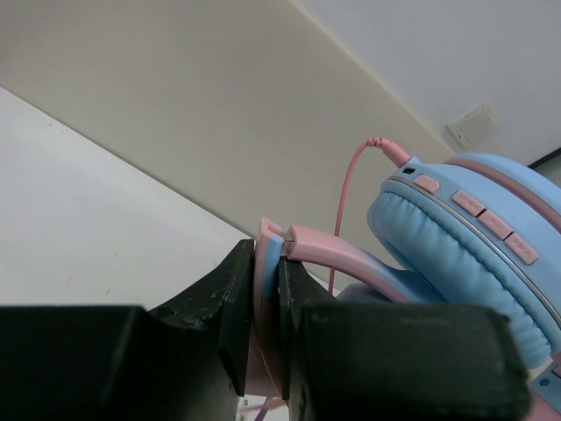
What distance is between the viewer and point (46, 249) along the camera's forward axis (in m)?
0.568

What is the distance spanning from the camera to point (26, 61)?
24.98 inches

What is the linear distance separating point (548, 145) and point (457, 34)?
0.368 metres

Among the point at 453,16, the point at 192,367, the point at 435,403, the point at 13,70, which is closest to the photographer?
the point at 435,403

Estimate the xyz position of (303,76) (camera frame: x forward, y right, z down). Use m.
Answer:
(0.642, 0.043, -0.256)

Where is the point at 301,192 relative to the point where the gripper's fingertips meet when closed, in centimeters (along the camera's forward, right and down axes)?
(70.0, 5.9, -6.9)

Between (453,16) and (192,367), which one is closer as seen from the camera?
(192,367)

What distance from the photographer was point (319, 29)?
23.09 inches

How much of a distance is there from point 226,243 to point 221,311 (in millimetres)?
819

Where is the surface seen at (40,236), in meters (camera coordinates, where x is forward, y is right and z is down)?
(0.572, -0.402, 0.038)

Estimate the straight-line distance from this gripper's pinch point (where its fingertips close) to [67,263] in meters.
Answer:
0.562

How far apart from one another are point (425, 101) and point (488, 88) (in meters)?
0.121

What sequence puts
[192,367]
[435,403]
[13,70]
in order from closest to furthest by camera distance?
[435,403] → [192,367] → [13,70]

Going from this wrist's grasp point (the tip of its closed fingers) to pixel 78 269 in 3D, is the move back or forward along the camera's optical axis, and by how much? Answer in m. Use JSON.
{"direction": "forward", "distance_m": 0.438}

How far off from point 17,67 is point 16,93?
6.0 centimetres

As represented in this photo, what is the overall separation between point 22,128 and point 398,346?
81.8 cm

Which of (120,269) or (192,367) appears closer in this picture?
(192,367)

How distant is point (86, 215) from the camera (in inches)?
25.62

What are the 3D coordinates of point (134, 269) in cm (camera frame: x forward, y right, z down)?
(66.3, -28.2, 10.8)

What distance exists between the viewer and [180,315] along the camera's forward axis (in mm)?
74

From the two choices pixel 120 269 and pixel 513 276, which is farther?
pixel 120 269

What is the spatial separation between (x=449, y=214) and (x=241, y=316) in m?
0.075

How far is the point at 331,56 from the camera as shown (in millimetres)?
615

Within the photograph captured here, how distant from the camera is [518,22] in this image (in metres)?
0.595

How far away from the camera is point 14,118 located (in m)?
0.651

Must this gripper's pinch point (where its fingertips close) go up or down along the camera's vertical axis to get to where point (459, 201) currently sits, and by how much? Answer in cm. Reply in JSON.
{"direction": "up", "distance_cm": 2.1}

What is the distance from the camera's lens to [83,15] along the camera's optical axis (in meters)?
0.575
